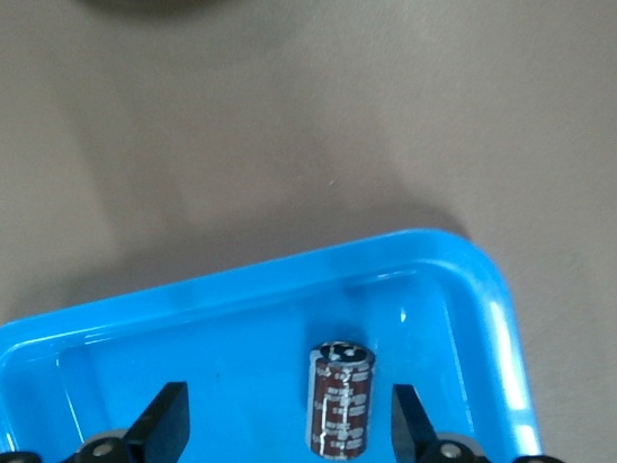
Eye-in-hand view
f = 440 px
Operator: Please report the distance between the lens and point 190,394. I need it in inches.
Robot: About 9.1 inches from the camera.
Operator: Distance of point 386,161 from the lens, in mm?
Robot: 201 millimetres or so.
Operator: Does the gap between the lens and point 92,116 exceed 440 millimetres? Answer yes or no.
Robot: No.
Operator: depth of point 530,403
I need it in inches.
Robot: 6.7 inches from the camera.
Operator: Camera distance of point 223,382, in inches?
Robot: It's about 8.9 inches away.
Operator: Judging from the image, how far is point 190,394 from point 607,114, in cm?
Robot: Around 23.8 centimetres.
